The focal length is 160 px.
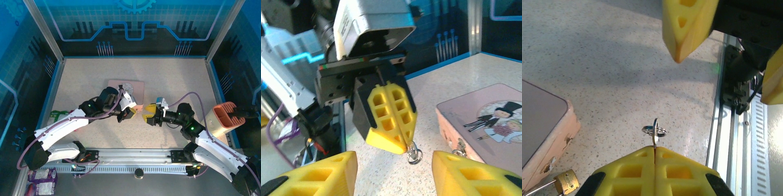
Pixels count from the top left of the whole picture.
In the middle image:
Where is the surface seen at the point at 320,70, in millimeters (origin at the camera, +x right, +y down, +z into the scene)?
(-60, -24, 132)

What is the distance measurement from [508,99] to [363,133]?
329 mm

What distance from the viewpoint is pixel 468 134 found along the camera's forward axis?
0.28 meters

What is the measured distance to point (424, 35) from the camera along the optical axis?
0.75 m

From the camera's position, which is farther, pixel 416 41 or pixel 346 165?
pixel 416 41

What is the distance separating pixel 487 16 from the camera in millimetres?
726

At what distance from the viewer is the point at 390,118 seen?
5.60 inches

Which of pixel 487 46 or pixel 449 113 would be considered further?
pixel 487 46

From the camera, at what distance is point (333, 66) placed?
137mm

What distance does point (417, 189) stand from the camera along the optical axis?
31.2 centimetres

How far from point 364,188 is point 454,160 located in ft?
1.06

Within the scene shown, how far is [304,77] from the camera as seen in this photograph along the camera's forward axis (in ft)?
2.18

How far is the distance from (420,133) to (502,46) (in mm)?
595

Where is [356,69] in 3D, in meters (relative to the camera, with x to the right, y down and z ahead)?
(-0.032, -0.027, 0.142)

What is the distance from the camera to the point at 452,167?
69 millimetres

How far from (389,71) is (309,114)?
316 millimetres

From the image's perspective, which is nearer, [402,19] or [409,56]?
[402,19]

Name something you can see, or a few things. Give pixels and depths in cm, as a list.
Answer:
- key [414,154]: 14.0 cm
